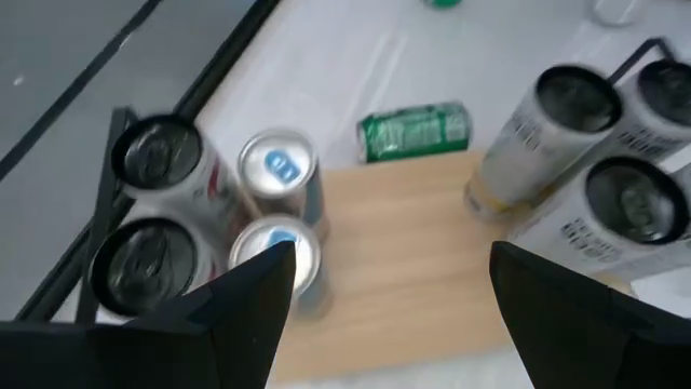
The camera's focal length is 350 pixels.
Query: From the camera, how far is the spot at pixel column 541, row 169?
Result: Somewhere near 24.7 centimeters.
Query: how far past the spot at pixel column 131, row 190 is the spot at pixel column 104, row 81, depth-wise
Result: 135.5 centimeters behind.
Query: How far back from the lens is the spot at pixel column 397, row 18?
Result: Its depth is about 52.8 centimeters.
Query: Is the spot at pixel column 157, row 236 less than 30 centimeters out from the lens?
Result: yes
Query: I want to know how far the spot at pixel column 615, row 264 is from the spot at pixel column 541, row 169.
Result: Looks like 7.7 centimeters.
